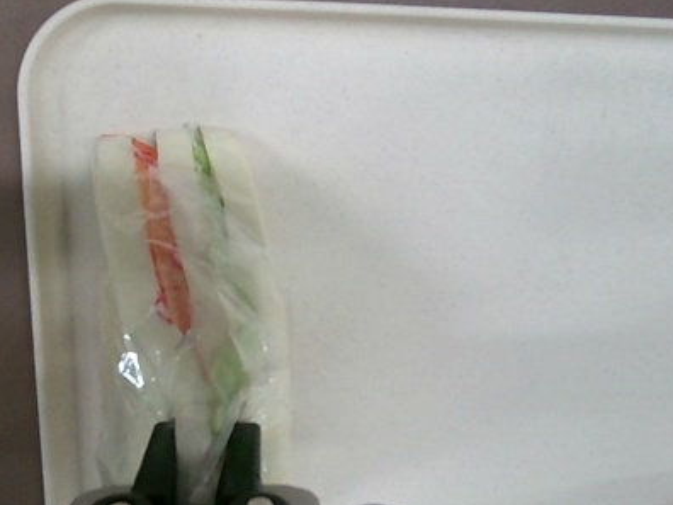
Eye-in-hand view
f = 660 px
(1) How far does the spot at pixel [28, 160] lie from the point of view of this shot (centimeters)? No need to be exact.
Solution: 22 centimeters.
(2) Checking: how far is the spot at pixel [541, 36] from my camera right now (centimeters)? No need to be exact.
Solution: 24 centimeters.
(3) How far is the spot at pixel [551, 310] away from the sandwich @ [186, 295] (centimeters)? No need to be exact.
Solution: 16 centimeters.
(4) How far does the camera sit from the sandwich @ [186, 295] (centimeters)? No need to be exact.
Solution: 18 centimeters.
(5) distance from camera to the spot at pixel [169, 284] (centimeters)? No need to be exact.
Solution: 18 centimeters.
